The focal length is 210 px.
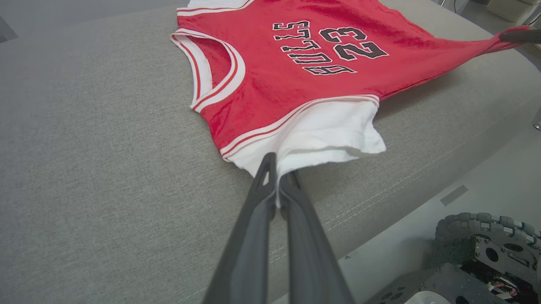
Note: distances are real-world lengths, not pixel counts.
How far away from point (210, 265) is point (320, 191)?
4.85 inches

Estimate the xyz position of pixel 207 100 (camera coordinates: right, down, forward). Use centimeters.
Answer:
(-7.2, -5.1, 23.7)

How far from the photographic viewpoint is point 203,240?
0.18 metres

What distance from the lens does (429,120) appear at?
0.893 ft

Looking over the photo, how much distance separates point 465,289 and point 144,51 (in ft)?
2.27

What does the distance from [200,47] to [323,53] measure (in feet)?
0.59

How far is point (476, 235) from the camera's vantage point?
40.2 cm

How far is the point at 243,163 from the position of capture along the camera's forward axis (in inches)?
7.32

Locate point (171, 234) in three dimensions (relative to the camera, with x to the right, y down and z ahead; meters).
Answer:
(-0.086, 0.080, 0.179)

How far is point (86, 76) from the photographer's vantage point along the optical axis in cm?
25.6

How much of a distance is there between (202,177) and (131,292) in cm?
10.7

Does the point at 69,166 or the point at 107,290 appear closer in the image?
the point at 107,290

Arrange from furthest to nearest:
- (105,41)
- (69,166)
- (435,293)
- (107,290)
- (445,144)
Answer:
(435,293) > (105,41) > (445,144) > (69,166) > (107,290)

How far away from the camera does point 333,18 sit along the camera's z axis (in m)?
0.37

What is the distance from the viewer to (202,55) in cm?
28.5

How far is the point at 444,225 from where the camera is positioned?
458 millimetres

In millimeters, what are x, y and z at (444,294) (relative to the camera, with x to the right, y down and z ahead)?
(322, 276, 356)

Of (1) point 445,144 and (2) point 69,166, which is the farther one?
(1) point 445,144

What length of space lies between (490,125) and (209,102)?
40.2 cm

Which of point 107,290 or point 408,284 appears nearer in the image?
point 107,290

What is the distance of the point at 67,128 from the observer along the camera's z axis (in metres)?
0.21

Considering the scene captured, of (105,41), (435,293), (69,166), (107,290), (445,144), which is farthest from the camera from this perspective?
(435,293)

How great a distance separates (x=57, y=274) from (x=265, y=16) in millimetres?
419
